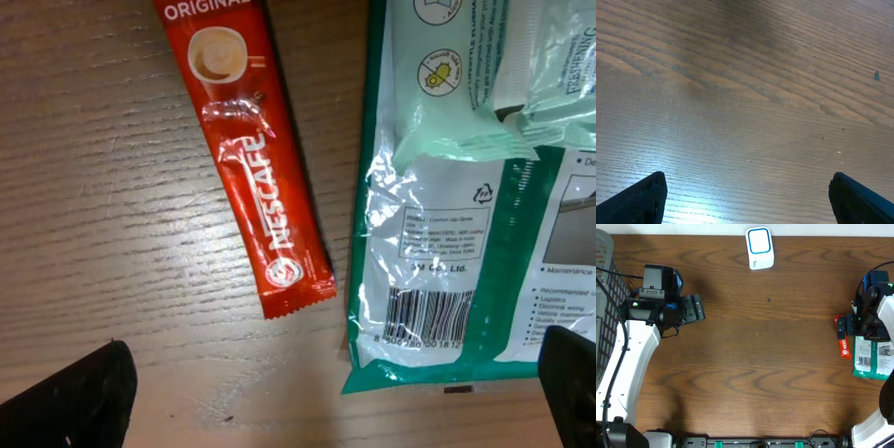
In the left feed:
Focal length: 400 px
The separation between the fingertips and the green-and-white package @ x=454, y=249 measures 87 mm.
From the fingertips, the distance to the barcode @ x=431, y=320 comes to 94 mm.
